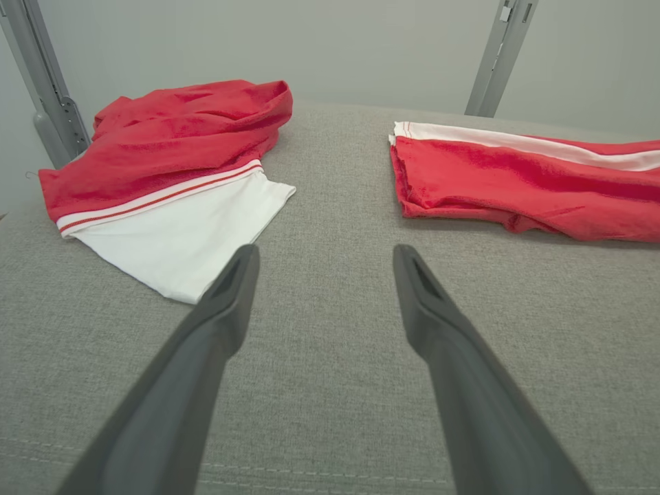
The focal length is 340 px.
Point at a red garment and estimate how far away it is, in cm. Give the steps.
Location: (182, 135)
Edge pixels: (41, 181), (291, 103)
Size in pixels = √((291 - 41)² + (181 - 103)²) = 262 px
Actual size ≈ 22.6 cm
Depth = focal length × actual size / size in pixels = 340 × 22.6 / 262 = 29.3 cm
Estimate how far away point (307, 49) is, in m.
0.735
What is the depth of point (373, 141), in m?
0.382
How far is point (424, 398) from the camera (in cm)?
18.6
